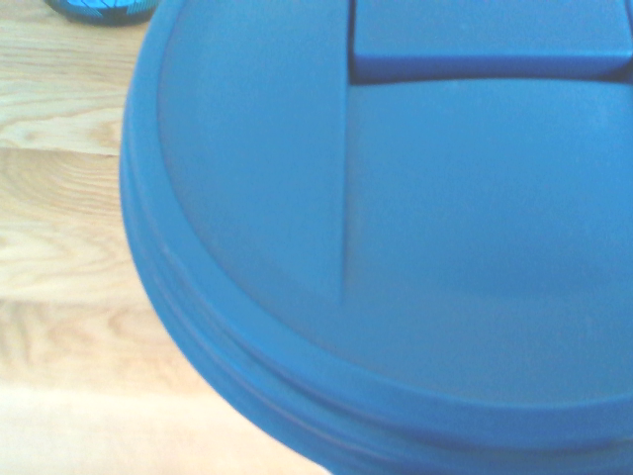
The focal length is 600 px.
**Question:** distance camera the point at (16,332)
[centimeters]
**Answer:** 34.0 cm

**Question:** does the point at (90,453) exceed 19 cm in distance from the camera
**Answer:** yes

**Question:** Depth of the point at (32,384) from the viewer? [centimeters]
**Answer:** 33.0 cm

**Question:** I need to know: is the point at (227,415) over 20 cm from the camera?
**Answer:** yes

**Question:** Can you tell me whether the point at (79,112) or the point at (163,338) is closer to the camera?
**Answer:** the point at (163,338)

**Question:** How far from the camera would you say the point at (53,102) is? [centimeters]
**Answer:** 39.7 cm

